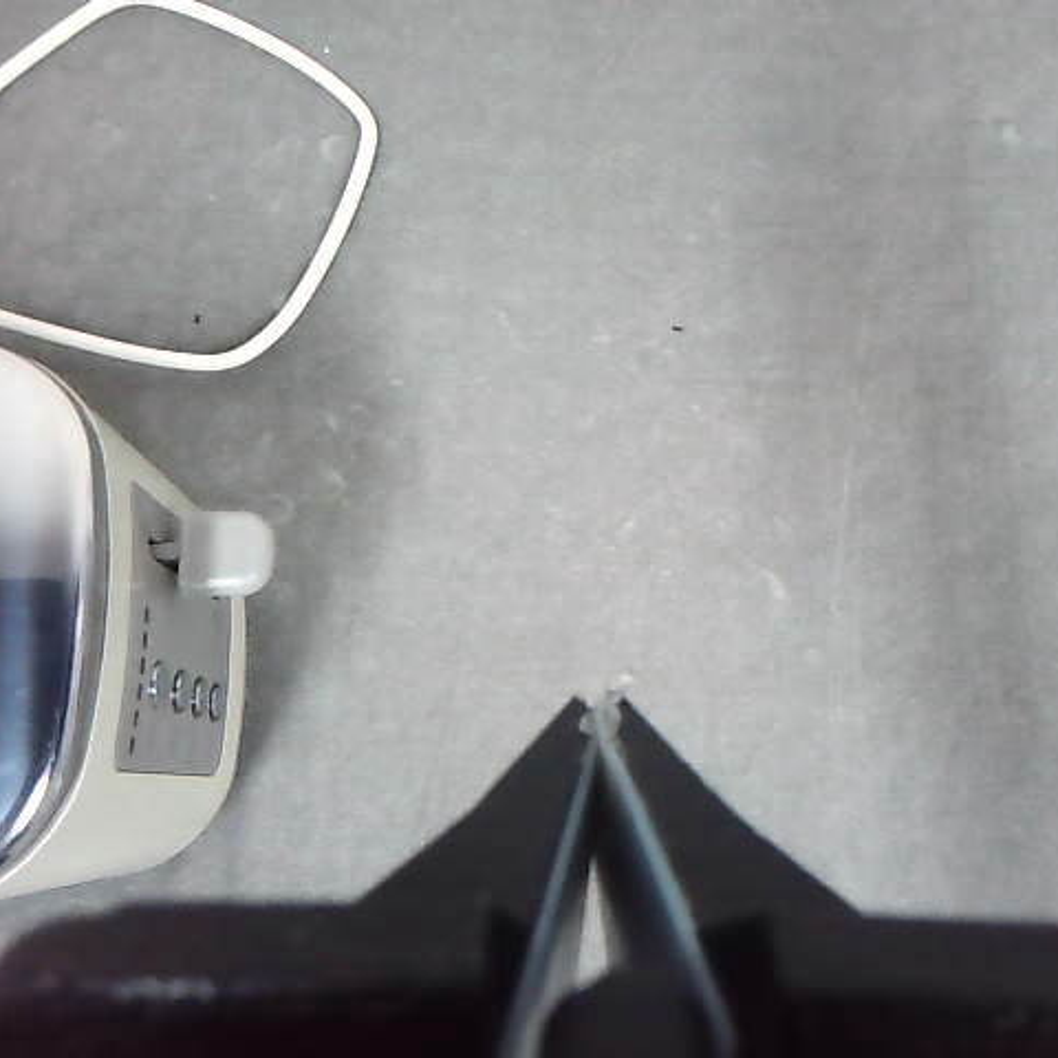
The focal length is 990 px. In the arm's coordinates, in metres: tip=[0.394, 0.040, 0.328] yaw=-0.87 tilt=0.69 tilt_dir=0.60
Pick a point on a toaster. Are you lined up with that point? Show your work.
Toaster: at (47, 664)
Spot straight below the gripper: (543, 806)
Gap right in the picture ≈ -0.130 m
Gap up in the picture ≈ 0.026 m
Picture right, in the arm's axes = (cos(yaw), sin(yaw)) = (cos(-0.87), sin(-0.87)) = (0.645, -0.764)
Picture up, in the arm's axes = (-sin(yaw), cos(yaw)) = (0.764, 0.645)
Move = gap right × picture right + gap up × picture up = -0.130 × (0.645, -0.764) + 0.026 × (0.764, 0.645) = (-0.064, 0.116) m
Target = tip + move = (0.394, 0.040) + (-0.064, 0.116) = (0.330, 0.156) m
Distance to move = √((-0.064)² + 0.116²) = 0.132 m
Lined up (within 0.02 m)? 0.132 ≥ 0.02, so no
